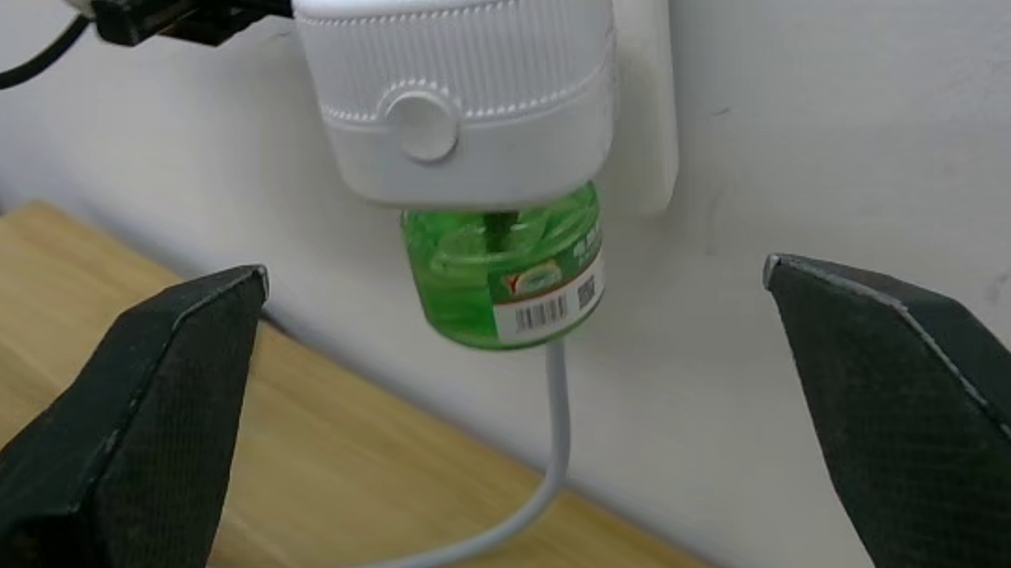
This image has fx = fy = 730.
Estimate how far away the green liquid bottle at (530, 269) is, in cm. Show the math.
Physical span ≈ 4.2 cm
Edges: (416, 287), (601, 259)
Span in the image = sqrt((601 - 416)^2 + (287 - 259)^2) = 187 px
Distance from the camera = focal length * physical span / span in the image = 730 * 4.2 / 187 = 16.4 cm
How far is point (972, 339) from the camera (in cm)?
7.1
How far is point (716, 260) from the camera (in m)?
0.22
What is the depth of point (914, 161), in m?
0.18
